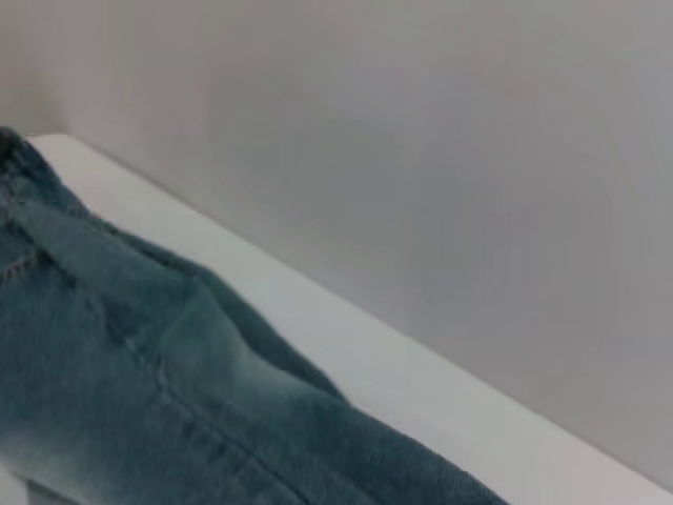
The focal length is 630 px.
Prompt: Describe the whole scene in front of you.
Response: A piece of blue denim with visible seams lies across the lower left of the view, on a white surface. Behind it is a plain grey wall, whose lower edge runs diagonally down to the right. The image is a little blurry, and no other objects stand out.

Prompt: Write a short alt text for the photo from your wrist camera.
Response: Blue denim on a white surface

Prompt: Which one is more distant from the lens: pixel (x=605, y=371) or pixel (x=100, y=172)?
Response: pixel (x=100, y=172)

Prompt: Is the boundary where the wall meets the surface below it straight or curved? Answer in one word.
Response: Straight

